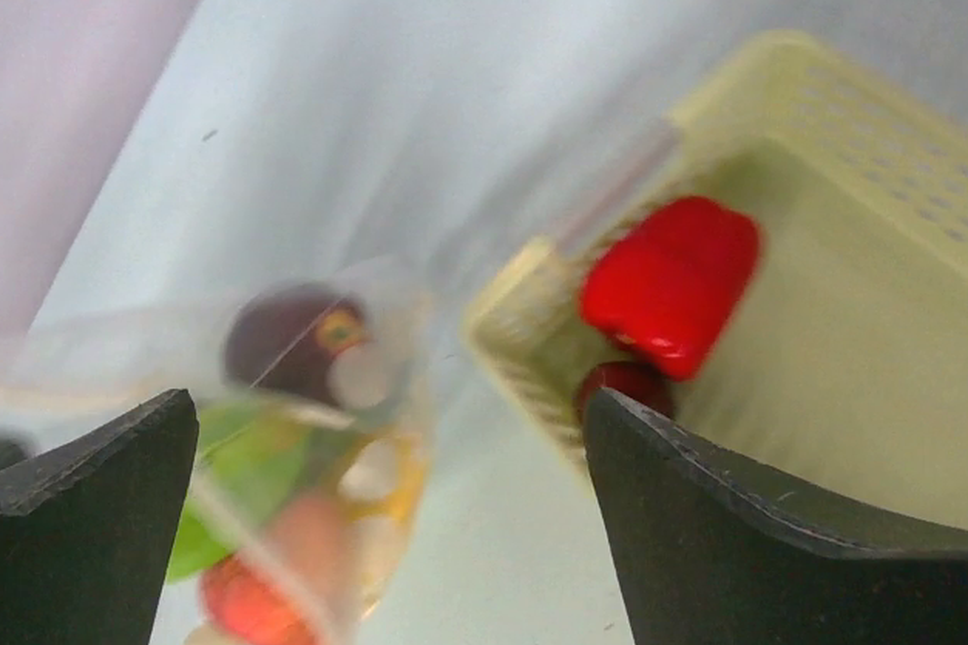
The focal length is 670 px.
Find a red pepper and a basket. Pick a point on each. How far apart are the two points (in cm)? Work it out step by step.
Red pepper: pixel (670, 278), depth ≈ 30.9 cm
Basket: pixel (874, 357), depth ≈ 32.4 cm
Offset in the image plane ≈ 11.4 cm
Depth offset = 32.4 - 30.9 = 1.5 cm
Straight-line distance = √(offset in the image plane² + depth offset²) = √(11.4² + 1.5²) = 11.5 cm
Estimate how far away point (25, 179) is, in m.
0.57
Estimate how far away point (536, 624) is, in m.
0.37
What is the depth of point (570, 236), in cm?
32.5
